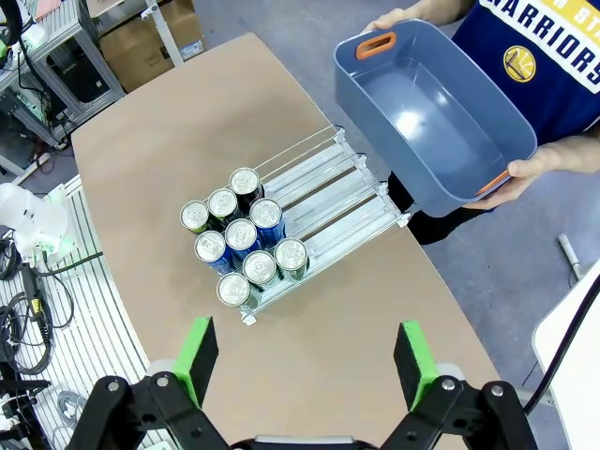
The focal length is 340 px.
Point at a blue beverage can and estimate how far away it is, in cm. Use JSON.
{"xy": [240, 233], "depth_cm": 53.1}
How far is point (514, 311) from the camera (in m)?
1.481
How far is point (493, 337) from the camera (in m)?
1.451
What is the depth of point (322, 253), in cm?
65.7
